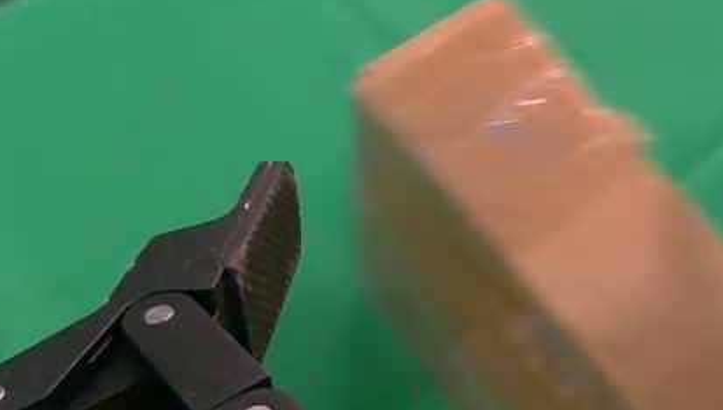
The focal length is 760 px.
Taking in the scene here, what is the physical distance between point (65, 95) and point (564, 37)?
297mm

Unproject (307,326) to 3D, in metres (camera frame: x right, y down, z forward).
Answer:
(-0.027, 0.064, 0.423)

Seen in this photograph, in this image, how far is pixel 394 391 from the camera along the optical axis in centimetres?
41.5

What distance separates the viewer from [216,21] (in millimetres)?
467

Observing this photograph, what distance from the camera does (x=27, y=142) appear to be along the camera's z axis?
17.48 inches

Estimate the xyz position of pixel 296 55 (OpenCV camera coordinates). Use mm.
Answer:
(-37, -90, 463)

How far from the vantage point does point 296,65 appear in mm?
461

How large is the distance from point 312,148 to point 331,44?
0.221 feet

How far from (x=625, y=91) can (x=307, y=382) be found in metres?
0.26

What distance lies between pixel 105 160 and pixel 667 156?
1.078ft

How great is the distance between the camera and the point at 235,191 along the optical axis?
44.0cm

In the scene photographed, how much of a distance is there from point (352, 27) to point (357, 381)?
20.9 cm

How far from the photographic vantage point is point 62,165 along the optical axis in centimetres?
44.1

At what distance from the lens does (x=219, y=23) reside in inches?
18.37

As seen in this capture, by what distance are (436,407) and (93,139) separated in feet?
0.78

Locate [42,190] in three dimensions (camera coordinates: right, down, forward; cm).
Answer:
(-16.6, -0.9, 43.8)

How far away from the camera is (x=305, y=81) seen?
0.46m

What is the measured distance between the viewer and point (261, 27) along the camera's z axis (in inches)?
18.38
